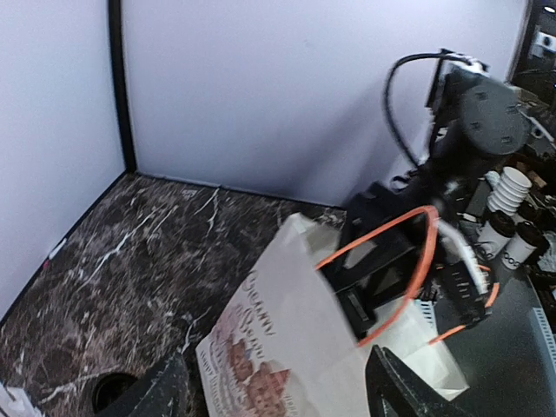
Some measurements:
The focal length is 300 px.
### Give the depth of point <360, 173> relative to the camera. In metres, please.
Estimated at 0.779 meters.

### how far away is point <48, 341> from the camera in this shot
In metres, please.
0.393 meters from the camera.

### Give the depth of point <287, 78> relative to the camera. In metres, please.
0.660 meters.

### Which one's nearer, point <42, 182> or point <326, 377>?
Point <326, 377> is in front.

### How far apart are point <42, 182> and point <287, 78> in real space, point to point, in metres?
My estimate is 0.612 meters.

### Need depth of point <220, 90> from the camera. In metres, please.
About 0.705 meters.

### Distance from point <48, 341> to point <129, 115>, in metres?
Roughly 0.646 meters in a straight line.

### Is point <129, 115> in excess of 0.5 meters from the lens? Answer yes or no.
Yes.

